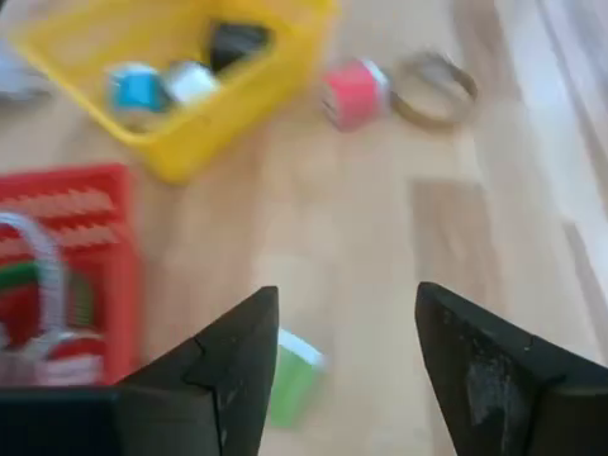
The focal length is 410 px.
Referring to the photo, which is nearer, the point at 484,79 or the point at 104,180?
the point at 104,180

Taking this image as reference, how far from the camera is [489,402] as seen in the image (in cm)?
7.0

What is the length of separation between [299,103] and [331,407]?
19.5 cm

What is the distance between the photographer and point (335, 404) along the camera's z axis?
0.618 ft

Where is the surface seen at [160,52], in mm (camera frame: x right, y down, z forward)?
(-101, -123, 291)

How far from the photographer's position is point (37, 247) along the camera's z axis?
6.94 inches

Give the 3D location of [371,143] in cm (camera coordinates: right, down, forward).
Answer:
(4.4, -5.5, 26.7)

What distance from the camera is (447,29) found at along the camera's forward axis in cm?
32.9

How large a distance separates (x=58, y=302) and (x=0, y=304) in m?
0.054

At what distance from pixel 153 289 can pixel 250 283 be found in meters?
0.050

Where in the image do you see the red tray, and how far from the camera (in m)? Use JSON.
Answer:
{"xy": [46, 208], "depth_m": 0.191}

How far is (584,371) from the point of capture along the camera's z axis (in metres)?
0.060

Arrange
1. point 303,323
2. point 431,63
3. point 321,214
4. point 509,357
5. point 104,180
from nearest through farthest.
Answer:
1. point 509,357
2. point 104,180
3. point 303,323
4. point 321,214
5. point 431,63

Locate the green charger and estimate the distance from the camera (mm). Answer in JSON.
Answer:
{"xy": [290, 371], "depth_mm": 167}

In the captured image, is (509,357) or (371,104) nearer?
(509,357)

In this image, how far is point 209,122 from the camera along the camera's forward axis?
0.224m

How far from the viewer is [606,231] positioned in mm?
237

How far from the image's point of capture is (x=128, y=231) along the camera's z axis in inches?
6.87

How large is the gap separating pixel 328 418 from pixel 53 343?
12.1cm
